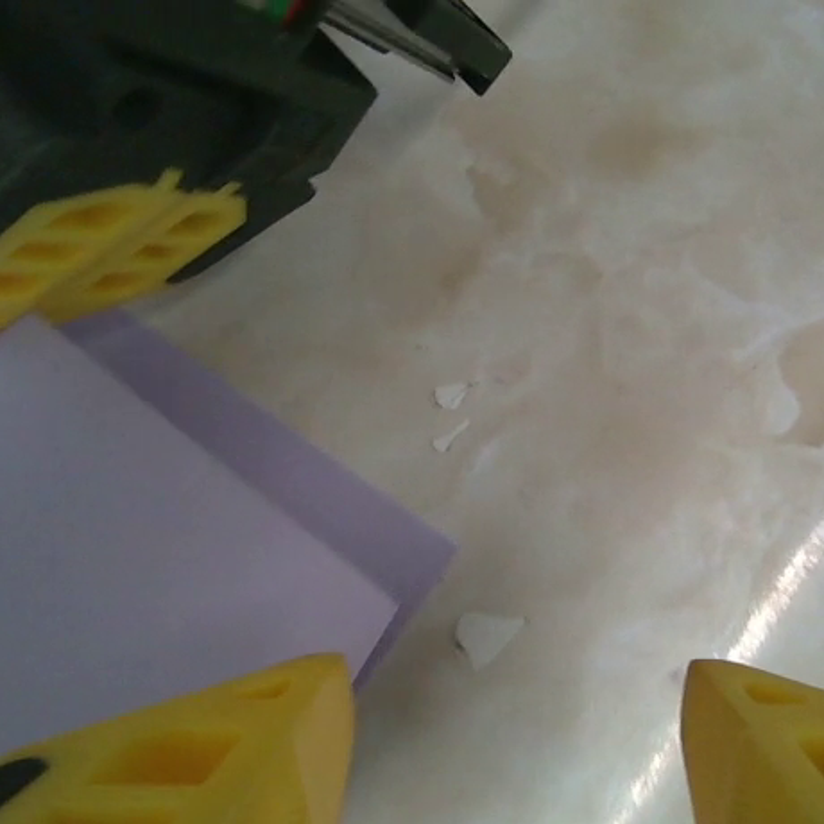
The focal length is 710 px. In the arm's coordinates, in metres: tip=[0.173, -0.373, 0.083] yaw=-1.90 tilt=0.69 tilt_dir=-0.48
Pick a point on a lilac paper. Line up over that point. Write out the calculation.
Lilac paper: at (405, 556)
Going straight down, the gripper lands at: (479, 653)
Error right in the image ~ -0.018 m
Error up in the image ~ 0.022 m
Image right, in the arm's axes = (cos(yaw), sin(yaw)) = (cos(-1.90), sin(-1.90)) = (-0.323, -0.946)
Image up, in the arm's axes = (-sin(yaw), cos(yaw)) = (0.946, -0.323)
Move = error right * image right + error up * image up = -0.018 * (-0.323, -0.946) + 0.022 * (0.946, -0.323) = (0.027, 0.010) m
Target = tip + move = (0.173, -0.373) + (0.027, 0.010) = (0.200, -0.363) m
Distance to move = sqrt(0.027**2 + 0.010**2) = 0.029 m
Lined up to begin with (within 0.02 m)? 0.029 >= 0.02, so no
